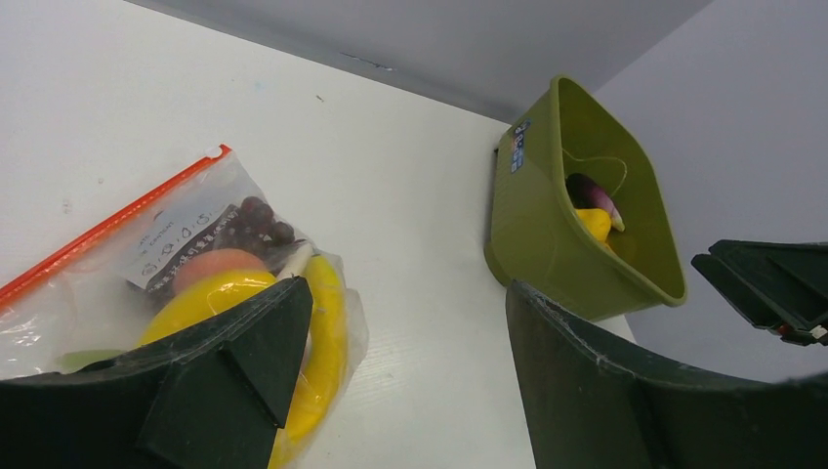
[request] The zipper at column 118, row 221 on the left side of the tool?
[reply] Yes
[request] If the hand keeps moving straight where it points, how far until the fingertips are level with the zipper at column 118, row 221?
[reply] Approx. 15.3 cm
